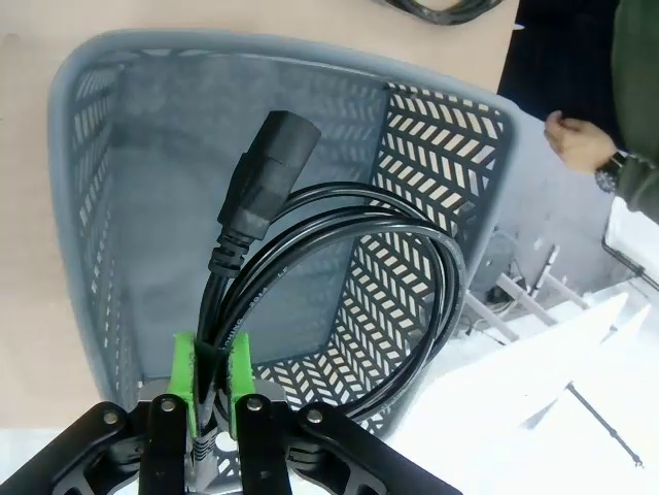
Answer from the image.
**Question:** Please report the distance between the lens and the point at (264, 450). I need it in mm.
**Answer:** 84 millimeters

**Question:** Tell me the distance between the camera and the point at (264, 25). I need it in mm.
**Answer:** 206 millimeters

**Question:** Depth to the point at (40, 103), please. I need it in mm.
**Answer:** 209 millimeters

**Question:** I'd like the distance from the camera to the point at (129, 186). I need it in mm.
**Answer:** 249 millimeters

